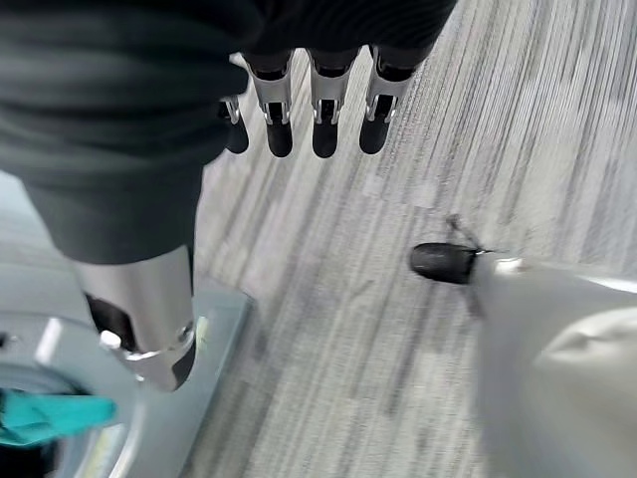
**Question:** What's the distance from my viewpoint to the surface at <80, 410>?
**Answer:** Approx. 403 mm

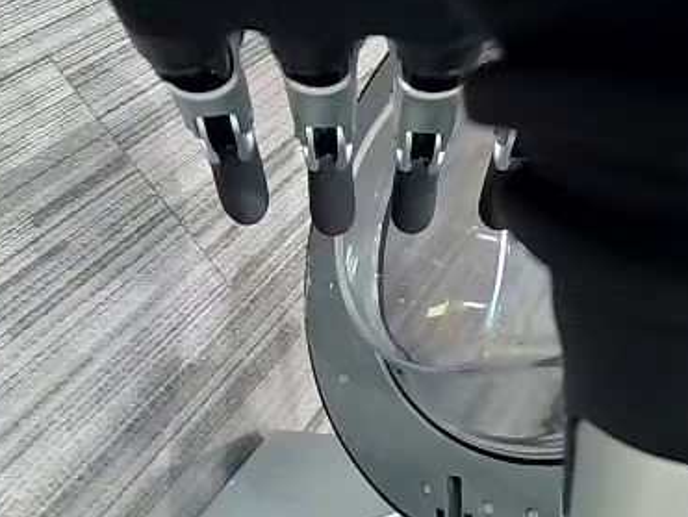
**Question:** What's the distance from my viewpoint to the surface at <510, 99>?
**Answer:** Approx. 66 mm

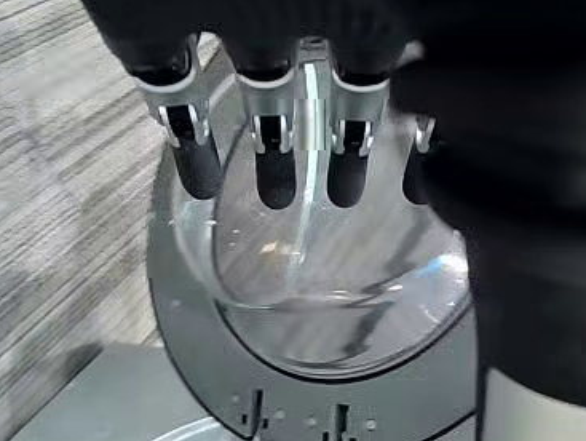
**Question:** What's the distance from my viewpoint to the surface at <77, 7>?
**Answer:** Approx. 761 mm

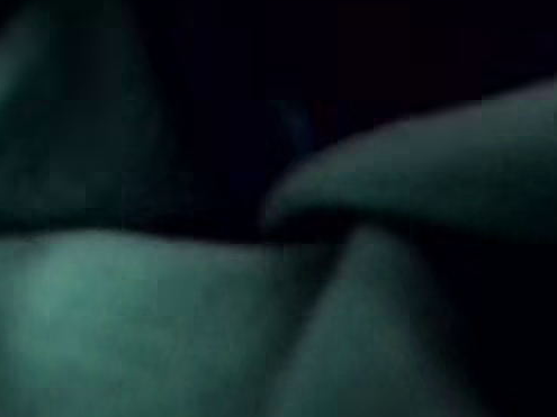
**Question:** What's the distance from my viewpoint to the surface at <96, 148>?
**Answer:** Approx. 60 mm

